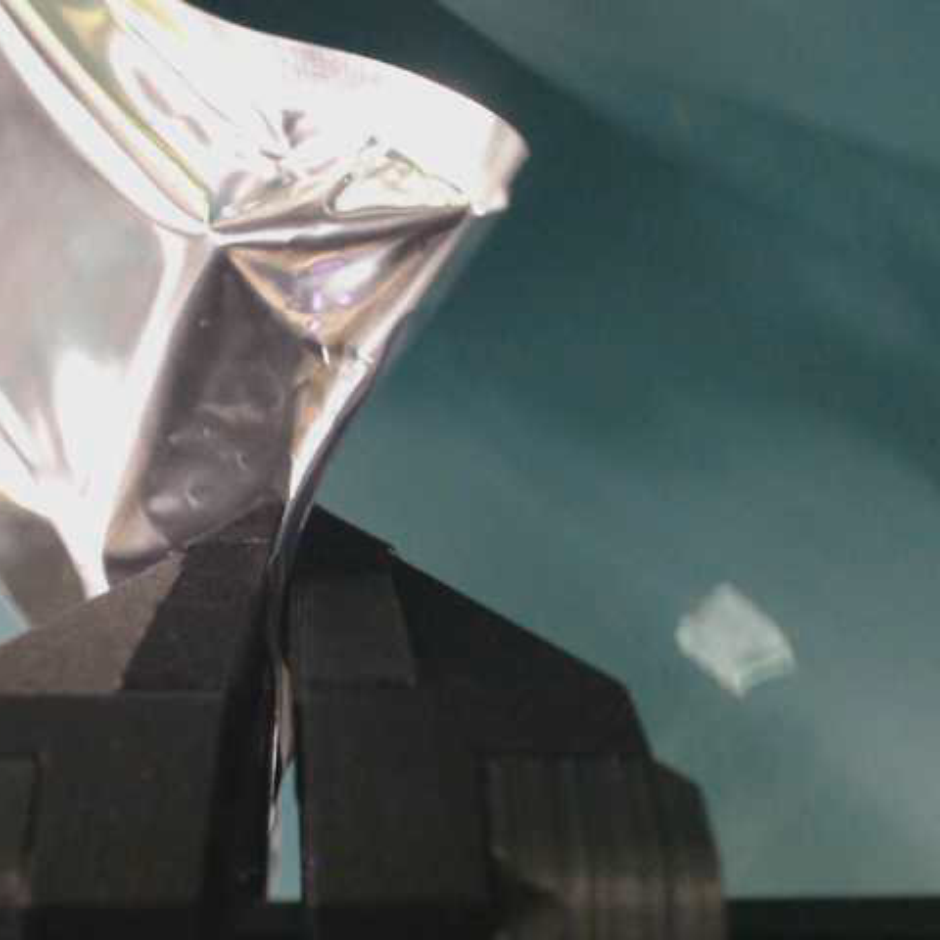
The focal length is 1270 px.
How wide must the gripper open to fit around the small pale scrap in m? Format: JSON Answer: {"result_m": 0.015}
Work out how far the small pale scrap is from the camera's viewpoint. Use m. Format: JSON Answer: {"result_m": 0.184}
